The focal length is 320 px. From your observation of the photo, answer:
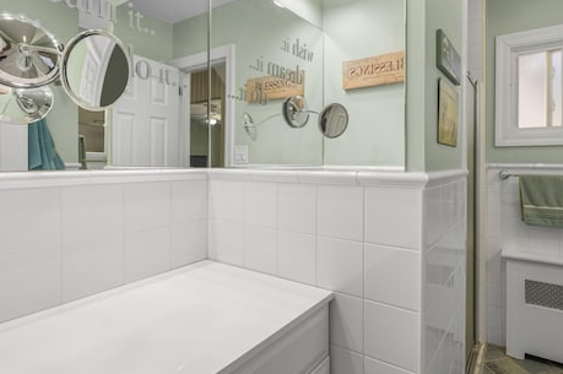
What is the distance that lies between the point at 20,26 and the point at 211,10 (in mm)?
618

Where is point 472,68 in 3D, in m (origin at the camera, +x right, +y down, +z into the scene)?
(1.25, -0.77, 1.86)

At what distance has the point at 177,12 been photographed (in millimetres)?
1139

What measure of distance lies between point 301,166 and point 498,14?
6.50 ft

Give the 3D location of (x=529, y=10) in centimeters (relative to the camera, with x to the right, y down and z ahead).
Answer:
(163, -116, 180)

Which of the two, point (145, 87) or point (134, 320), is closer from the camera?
point (134, 320)

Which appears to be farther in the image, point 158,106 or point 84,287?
point 158,106

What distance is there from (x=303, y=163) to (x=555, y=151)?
1800 millimetres

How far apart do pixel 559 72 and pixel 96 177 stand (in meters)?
2.61

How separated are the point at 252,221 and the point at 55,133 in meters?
0.58

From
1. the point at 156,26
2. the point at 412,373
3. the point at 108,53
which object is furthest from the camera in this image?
the point at 156,26

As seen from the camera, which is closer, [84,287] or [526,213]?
[84,287]

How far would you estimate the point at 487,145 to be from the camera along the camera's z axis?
201 centimetres

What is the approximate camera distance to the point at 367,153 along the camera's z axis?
93 centimetres

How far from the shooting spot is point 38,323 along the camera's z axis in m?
0.84

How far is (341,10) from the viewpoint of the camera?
96cm

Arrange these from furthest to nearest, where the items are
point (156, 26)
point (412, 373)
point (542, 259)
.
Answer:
point (542, 259) → point (156, 26) → point (412, 373)

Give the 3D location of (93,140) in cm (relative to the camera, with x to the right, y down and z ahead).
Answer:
(-51, -14, 95)

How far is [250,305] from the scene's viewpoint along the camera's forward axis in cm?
85

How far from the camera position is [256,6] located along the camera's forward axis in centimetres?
116

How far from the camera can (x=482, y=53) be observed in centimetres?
183

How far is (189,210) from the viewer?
119 centimetres

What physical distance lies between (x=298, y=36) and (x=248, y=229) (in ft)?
2.29
